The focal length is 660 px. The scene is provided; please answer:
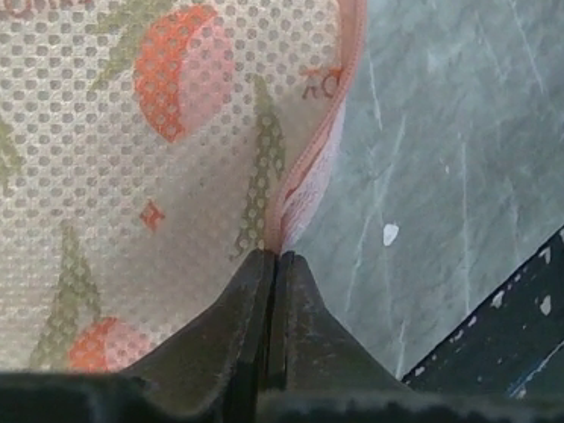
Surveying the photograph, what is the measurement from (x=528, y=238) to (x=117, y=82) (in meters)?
0.265

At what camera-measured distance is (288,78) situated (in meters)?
0.168

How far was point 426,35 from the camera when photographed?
0.290 m

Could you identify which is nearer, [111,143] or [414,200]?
[111,143]

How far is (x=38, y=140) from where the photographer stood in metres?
0.159

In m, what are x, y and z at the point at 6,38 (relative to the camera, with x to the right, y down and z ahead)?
(-0.063, -0.040, 0.152)

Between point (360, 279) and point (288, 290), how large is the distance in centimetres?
19.0

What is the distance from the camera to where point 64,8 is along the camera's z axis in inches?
6.01

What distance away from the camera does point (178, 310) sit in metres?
0.179

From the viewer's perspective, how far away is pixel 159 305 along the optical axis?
178mm

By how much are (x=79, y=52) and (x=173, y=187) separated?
40 millimetres

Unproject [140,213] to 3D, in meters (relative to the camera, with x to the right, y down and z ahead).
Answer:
(-0.036, 0.000, 0.170)

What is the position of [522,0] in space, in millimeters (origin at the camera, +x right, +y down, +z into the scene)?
(118, -104, 313)

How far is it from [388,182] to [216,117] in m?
0.145

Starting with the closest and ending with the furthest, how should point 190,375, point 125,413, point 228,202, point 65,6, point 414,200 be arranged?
point 125,413 < point 190,375 < point 65,6 < point 228,202 < point 414,200

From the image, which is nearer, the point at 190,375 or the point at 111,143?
the point at 190,375

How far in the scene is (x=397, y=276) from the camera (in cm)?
31.2

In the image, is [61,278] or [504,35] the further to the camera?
[504,35]

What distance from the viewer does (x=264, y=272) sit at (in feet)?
0.415

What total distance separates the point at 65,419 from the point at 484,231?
32.3 cm

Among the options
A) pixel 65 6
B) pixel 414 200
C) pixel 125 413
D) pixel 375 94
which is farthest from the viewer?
pixel 414 200

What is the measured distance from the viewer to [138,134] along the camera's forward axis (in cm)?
16.4

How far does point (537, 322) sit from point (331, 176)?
173 millimetres
